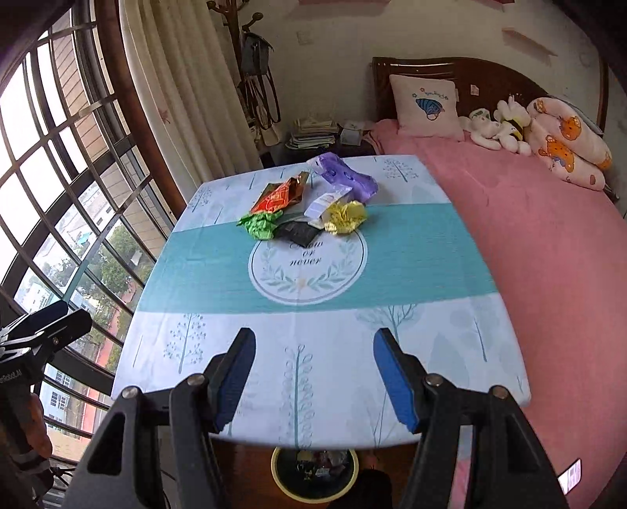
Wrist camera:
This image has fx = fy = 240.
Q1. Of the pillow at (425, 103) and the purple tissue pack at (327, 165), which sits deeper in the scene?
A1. pillow

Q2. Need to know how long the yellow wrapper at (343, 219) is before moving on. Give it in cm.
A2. 7.8

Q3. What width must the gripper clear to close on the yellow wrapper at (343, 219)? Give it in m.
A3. 0.051

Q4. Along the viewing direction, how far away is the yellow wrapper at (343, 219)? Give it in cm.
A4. 40.3

